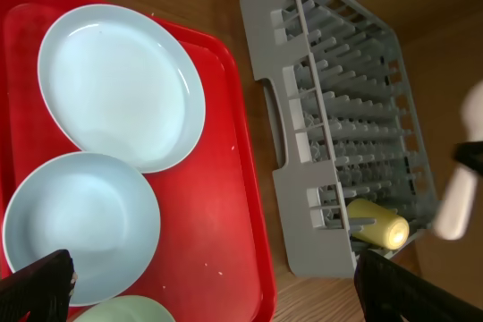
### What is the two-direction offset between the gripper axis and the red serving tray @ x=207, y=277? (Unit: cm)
left 1.0, down 20.3

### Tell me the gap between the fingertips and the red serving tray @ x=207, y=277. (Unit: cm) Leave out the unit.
27.0

